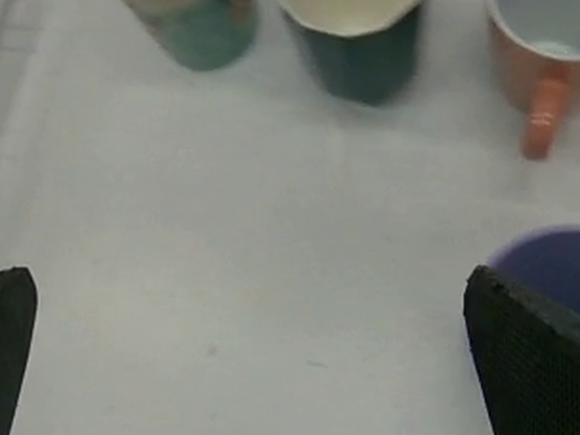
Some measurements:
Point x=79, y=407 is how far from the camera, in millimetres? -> 464 millimetres.
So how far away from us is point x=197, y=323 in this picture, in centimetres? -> 46.6 centimetres.
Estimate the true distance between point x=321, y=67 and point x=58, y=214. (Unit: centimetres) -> 20.8 centimetres.
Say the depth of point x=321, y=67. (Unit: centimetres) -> 44.0 centimetres.
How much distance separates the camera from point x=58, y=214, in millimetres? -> 506 millimetres.
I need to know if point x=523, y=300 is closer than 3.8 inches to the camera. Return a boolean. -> False
